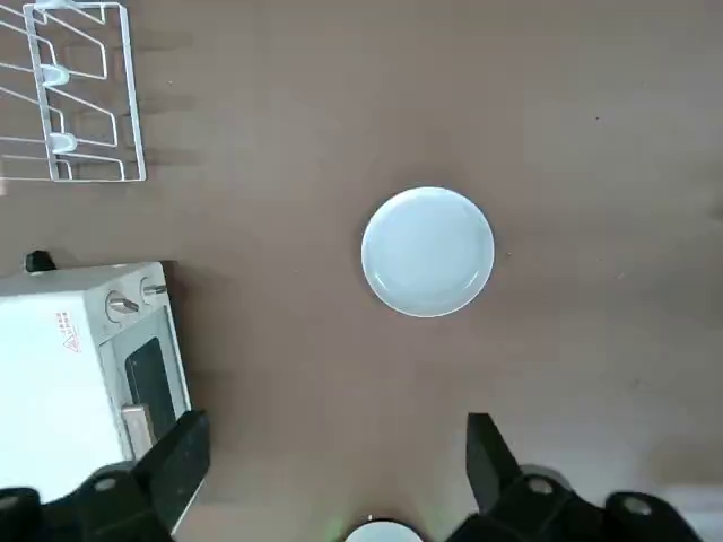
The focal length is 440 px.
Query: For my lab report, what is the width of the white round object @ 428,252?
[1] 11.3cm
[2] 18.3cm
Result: [2] 18.3cm
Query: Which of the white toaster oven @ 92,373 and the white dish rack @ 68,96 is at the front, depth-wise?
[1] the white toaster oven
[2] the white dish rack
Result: [1] the white toaster oven
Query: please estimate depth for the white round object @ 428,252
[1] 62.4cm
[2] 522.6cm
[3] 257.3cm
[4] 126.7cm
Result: [1] 62.4cm
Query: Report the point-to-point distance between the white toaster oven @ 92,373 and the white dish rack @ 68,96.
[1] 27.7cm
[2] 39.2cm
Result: [2] 39.2cm
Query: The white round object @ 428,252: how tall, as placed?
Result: 1.6cm
